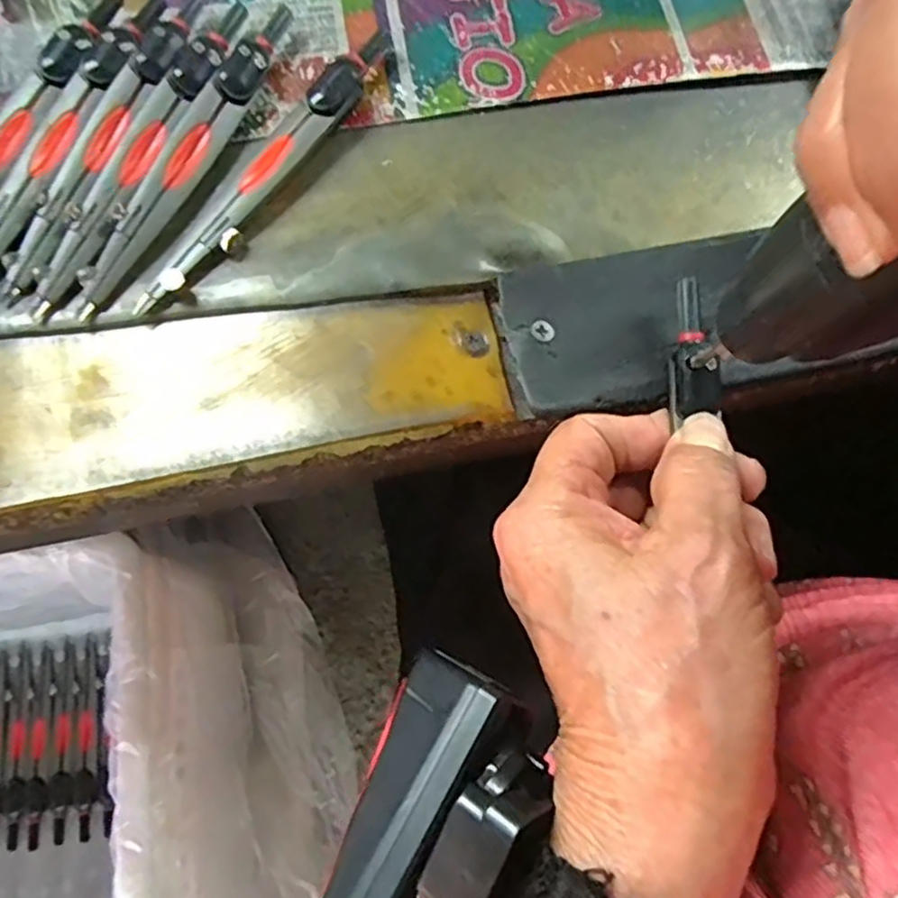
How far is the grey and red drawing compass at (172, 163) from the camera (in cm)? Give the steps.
Opposite edges: (287, 6), (78, 319)
Actual size ~ 12.6 cm
Apparent size = sqrt((287 - 78)**2 + (319 - 6)**2) = 376 px
Focal length ~ 680 px
Distance from the camera = focal length * actual size / apparent size = 680 * 12.6 / 376 = 22.8 cm
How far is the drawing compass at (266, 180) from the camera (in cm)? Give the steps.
Opposite edges: (373, 35), (155, 310)
Actual size ~ 11.8 cm
Apparent size = sqrt((373 - 155)**2 + (310 - 35)**2) = 351 px
Distance from the camera = focal length * actual size / apparent size = 680 * 11.8 / 351 = 22.9 cm
